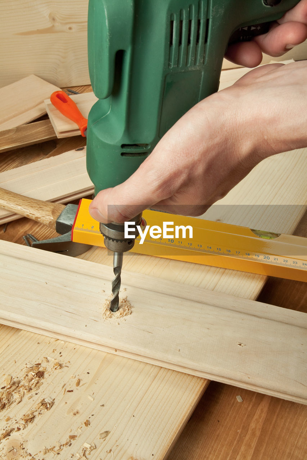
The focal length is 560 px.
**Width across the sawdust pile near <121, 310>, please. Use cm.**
3.0 centimeters

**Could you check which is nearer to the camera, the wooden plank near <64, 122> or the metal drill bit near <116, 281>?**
The metal drill bit

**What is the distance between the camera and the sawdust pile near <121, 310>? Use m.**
0.544 meters

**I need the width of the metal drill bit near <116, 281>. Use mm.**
7 millimeters

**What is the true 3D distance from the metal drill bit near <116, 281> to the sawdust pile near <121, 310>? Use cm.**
3.2 centimeters

